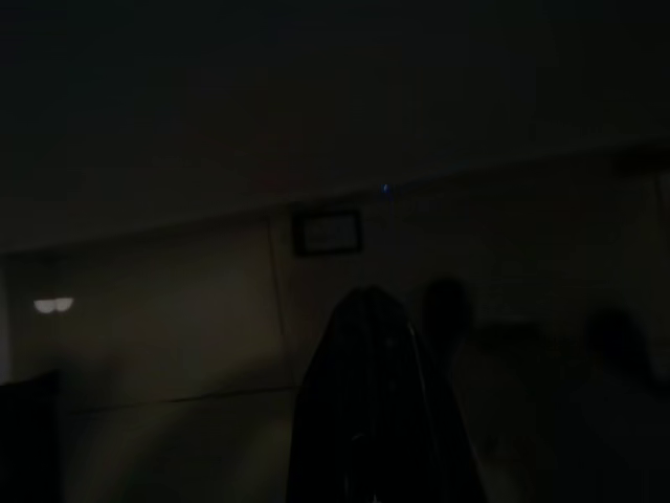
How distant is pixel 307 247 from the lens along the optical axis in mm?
642

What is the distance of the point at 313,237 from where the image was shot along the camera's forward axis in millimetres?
640

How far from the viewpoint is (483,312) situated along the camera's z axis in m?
0.591

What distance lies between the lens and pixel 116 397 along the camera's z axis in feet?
2.428

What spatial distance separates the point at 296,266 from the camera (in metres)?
0.645

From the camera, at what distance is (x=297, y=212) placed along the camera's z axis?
633 millimetres

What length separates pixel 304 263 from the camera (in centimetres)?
64.4

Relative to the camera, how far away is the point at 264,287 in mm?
655

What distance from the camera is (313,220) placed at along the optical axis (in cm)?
64.0
